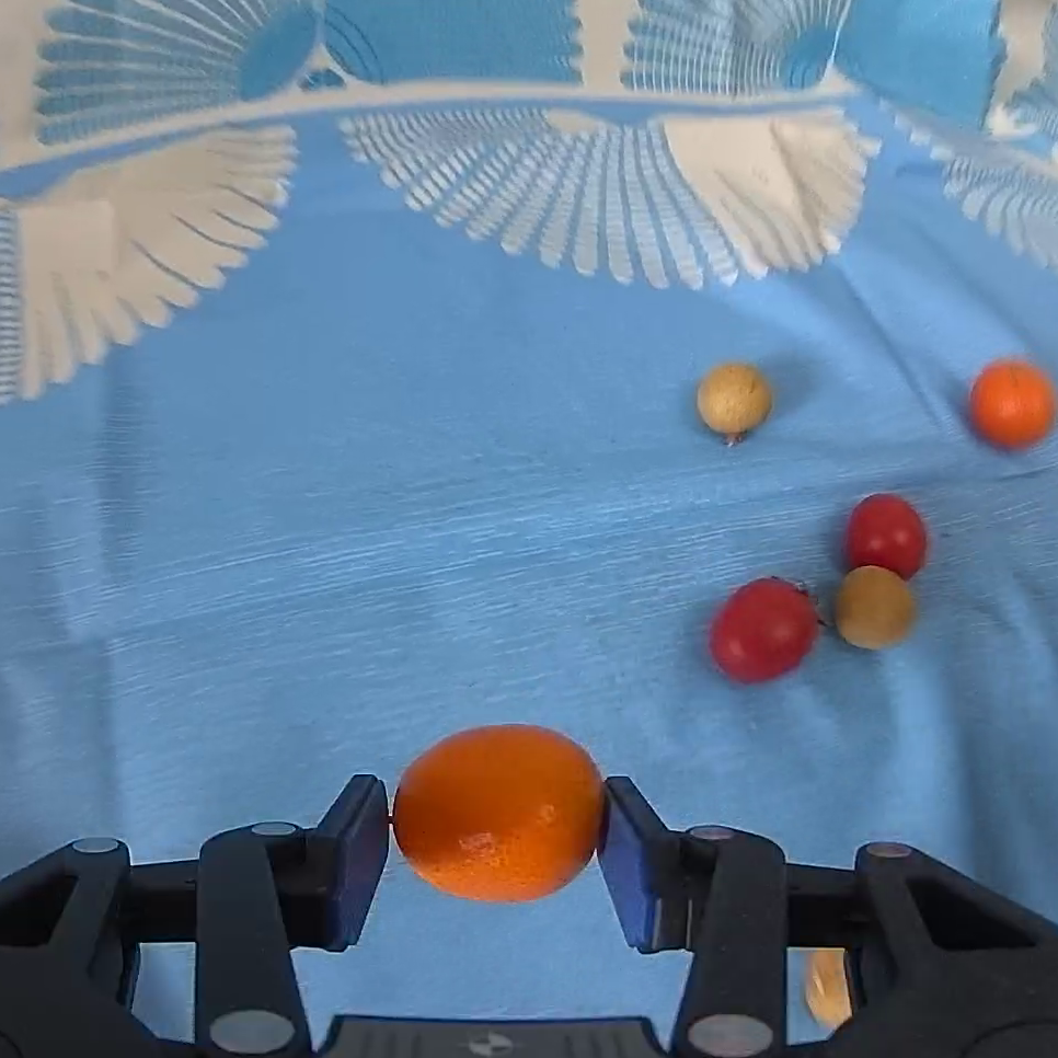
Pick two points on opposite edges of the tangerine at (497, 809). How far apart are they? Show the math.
Physical size ≈ 3.0 cm
Edge pixels: (497, 725), (497, 903)
Size in the image = 903 - 725 = 178 px
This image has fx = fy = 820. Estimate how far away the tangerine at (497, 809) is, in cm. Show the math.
Depth = focal length × physical size / size in the image = 820 × 3.0 / 178 = 13.8 cm
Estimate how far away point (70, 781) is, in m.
0.208
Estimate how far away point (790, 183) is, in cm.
32.6
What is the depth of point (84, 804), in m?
0.206
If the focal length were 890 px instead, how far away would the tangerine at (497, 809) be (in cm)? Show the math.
Depth = focal length × physical size / size in the image = 890 × 3.0 / 178 = 15.0 cm
